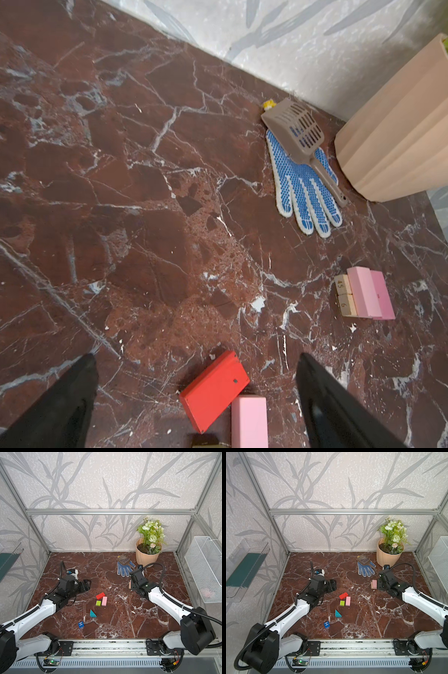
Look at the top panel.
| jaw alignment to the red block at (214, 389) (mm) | right by 17 and down by 128 |
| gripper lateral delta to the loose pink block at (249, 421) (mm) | right by 47 |
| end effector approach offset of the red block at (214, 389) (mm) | 71 |
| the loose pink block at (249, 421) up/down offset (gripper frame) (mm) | down by 154 |
